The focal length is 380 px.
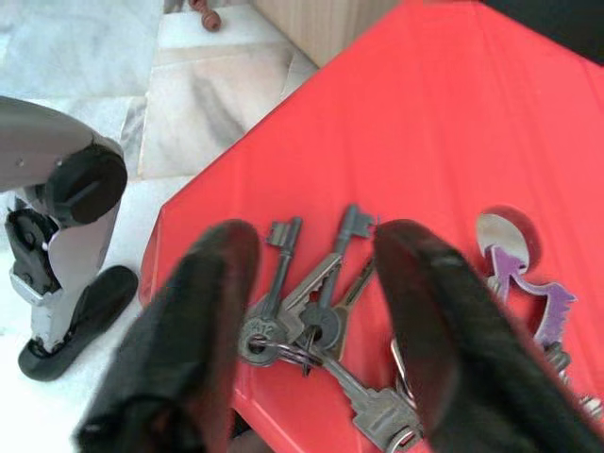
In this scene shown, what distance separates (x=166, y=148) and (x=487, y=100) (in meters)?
0.659

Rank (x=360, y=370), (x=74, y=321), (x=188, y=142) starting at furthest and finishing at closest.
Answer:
(x=188, y=142)
(x=74, y=321)
(x=360, y=370)

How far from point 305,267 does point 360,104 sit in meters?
0.088

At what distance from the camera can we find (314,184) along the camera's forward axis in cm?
17.1

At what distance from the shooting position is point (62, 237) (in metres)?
0.425

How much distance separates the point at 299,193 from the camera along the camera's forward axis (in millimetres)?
169

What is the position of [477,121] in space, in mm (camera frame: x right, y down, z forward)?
(85, -50, 185)

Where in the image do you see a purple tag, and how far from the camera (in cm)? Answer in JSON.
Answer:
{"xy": [528, 288], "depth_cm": 15.1}

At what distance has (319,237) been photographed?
16.0cm

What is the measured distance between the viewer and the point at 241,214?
16.5 centimetres

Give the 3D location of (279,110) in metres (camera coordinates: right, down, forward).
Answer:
(-0.011, -0.056, 0.187)

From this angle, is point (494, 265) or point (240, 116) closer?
point (494, 265)

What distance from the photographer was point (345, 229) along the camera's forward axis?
159mm

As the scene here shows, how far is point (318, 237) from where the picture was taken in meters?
0.160

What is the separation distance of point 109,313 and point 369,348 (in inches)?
22.28

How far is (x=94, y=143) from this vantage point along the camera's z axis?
366mm

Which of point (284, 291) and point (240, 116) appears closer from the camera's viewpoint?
point (284, 291)

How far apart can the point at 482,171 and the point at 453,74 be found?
0.190 feet
